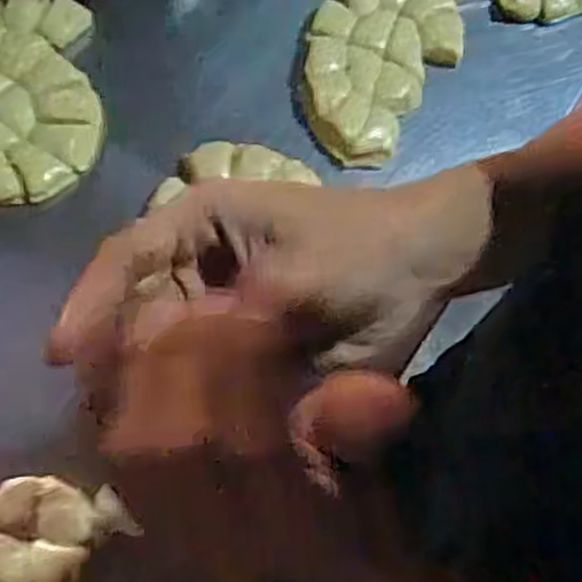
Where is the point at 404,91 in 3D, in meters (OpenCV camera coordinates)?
(0.091, -0.160, 0.644)

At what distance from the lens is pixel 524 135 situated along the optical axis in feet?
2.146

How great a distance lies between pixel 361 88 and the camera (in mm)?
638

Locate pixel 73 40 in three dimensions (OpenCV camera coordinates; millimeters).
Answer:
(-181, -208, 664)

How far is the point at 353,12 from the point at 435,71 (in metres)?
0.084

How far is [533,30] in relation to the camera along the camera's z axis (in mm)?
683

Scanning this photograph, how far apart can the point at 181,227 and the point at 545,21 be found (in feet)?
1.697

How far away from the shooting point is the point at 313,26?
0.658 m

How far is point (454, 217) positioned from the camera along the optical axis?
1.030ft

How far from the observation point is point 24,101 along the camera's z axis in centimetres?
61.9

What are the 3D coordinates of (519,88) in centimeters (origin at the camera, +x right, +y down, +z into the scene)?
(19.0, -16.7, 66.8)

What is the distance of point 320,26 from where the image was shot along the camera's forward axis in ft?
2.156

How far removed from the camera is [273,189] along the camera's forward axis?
29.6cm

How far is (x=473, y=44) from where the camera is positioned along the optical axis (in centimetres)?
66.9
